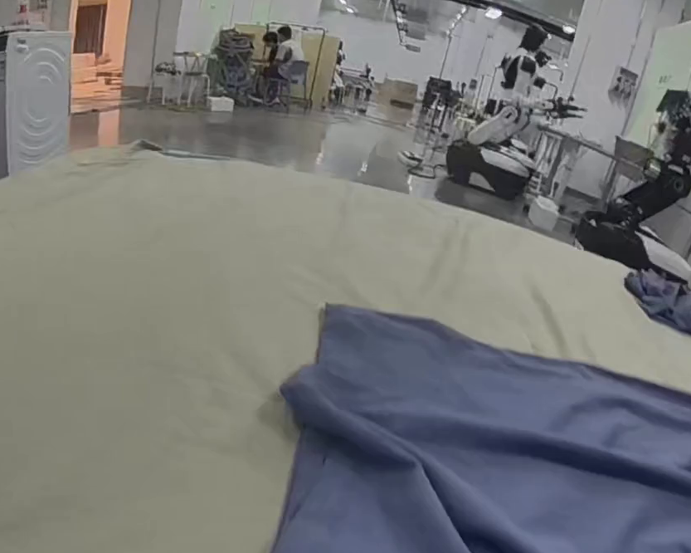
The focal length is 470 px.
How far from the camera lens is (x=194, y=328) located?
1.184 ft

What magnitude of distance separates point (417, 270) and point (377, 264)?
0.05 meters

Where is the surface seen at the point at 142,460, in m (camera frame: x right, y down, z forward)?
(-0.112, 0.095, 0.226)

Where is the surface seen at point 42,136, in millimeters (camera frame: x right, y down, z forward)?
(-1664, -904, 2303)

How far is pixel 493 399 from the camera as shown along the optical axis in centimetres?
34.8

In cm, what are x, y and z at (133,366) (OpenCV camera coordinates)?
(-14.7, 5.6, 30.2)

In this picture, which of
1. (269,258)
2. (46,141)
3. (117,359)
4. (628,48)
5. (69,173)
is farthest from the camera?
(628,48)

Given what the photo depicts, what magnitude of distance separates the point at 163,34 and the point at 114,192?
6.79 m

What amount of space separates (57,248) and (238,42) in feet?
22.05

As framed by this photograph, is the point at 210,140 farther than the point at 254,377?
Yes

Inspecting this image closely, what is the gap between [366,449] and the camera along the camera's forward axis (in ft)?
0.88

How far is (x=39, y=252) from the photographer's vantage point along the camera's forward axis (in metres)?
0.45

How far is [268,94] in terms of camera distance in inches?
260.38

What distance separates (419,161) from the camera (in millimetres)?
4396

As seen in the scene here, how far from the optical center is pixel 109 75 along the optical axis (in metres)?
6.41

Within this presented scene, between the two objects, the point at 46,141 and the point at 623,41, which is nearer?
the point at 46,141

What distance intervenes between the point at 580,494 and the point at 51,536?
0.31m

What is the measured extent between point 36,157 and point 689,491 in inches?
116.40

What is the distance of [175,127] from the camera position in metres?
4.42

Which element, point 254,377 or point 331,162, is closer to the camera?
point 254,377

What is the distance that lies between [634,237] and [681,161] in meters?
0.58

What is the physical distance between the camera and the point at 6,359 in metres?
0.28

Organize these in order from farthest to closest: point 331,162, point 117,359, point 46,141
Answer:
1. point 331,162
2. point 46,141
3. point 117,359
